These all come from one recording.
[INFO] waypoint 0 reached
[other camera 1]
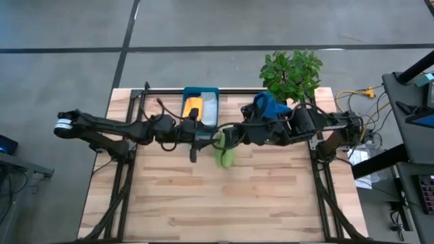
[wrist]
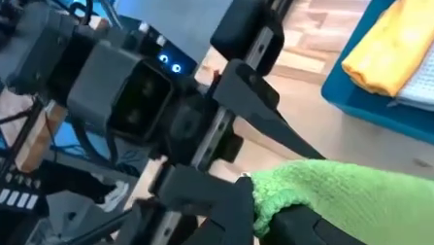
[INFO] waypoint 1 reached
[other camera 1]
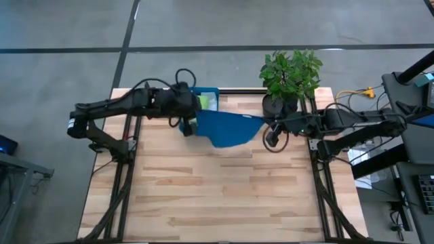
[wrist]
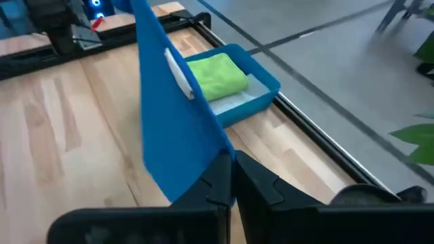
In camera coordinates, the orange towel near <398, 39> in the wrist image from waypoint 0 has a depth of 451 millimetres.
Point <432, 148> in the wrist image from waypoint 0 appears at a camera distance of 409 millimetres.
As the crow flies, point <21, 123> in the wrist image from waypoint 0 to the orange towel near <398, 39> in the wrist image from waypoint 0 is 1624 millimetres.
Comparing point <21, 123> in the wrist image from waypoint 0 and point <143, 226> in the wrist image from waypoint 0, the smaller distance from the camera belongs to point <143, 226> in the wrist image from waypoint 0.
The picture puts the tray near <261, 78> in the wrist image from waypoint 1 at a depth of 520 millimetres.
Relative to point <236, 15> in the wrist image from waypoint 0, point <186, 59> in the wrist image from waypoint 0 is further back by 2006 millimetres.
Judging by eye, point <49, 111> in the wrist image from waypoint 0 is 1445 millimetres from the camera.
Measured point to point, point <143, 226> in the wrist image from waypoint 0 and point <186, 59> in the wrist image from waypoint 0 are 2079 millimetres apart.
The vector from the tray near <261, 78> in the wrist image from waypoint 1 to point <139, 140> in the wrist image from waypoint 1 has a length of 306 millimetres.
